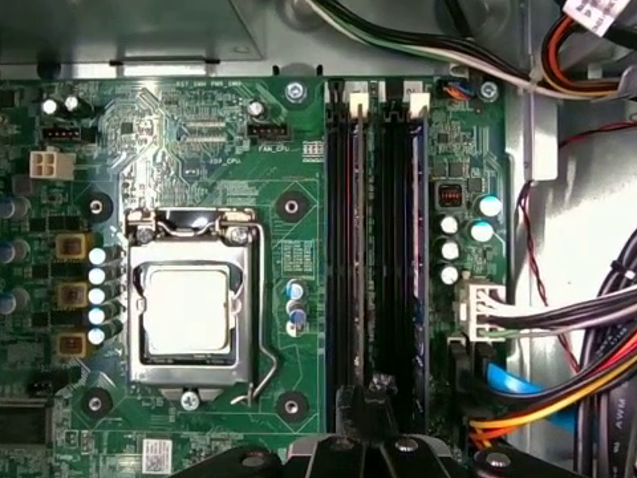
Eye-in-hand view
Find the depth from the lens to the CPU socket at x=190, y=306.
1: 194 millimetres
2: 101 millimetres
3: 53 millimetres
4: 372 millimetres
1
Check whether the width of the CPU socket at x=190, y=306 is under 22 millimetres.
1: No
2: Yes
1
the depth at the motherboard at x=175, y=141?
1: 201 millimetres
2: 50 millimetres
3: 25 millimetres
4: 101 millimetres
1
